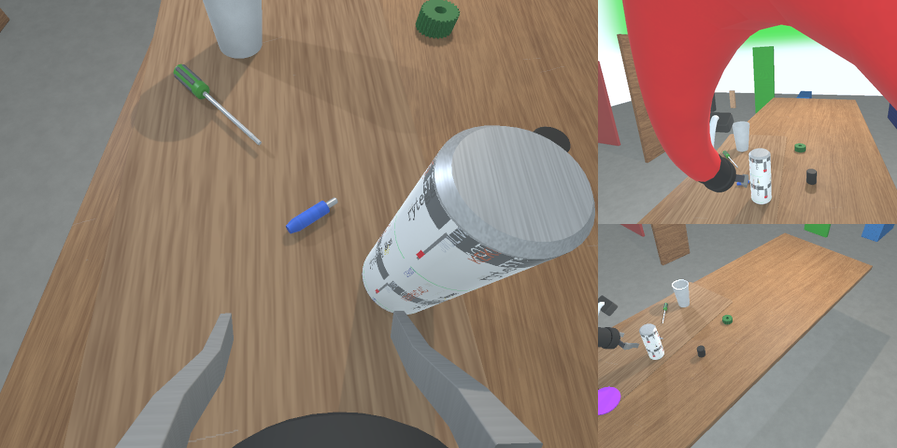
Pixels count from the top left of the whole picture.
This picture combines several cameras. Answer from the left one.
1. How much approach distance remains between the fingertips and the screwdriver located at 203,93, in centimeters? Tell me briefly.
To be level with the screwdriver located at 203,93, the gripper must still advance 19.4 cm.
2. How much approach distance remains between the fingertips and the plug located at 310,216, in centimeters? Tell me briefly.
To be level with the plug located at 310,216, the gripper must still advance 10.1 cm.
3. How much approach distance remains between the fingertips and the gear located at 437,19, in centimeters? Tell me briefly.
To be level with the gear located at 437,19, the gripper must still advance 25.7 cm.
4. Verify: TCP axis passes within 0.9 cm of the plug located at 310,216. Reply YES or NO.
NO.
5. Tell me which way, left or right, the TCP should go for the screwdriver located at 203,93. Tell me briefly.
The lateral correction needed for the screwdriver located at 203,93 is to the left.
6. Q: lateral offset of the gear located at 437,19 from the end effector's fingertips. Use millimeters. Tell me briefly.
Measured left/right from the fingertips, the gear located at 437,19 sits 150 mm to the right.
